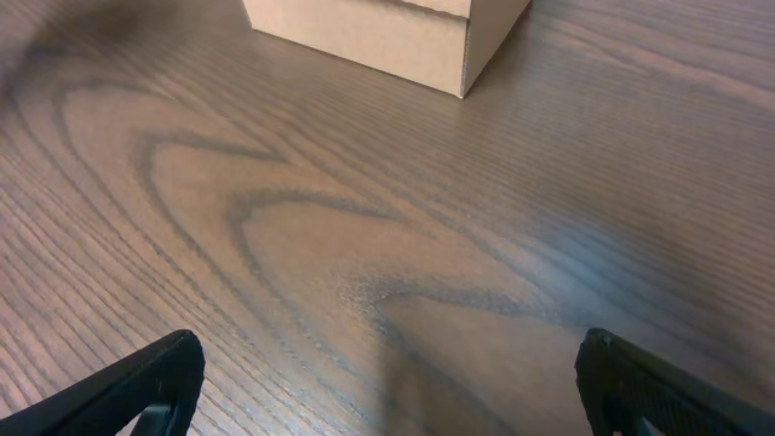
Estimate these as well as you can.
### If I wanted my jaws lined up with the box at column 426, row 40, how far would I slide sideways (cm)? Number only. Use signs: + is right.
2.4

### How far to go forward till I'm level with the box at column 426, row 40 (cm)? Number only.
18.4

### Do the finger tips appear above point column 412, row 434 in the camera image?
yes

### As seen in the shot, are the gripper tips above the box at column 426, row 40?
no

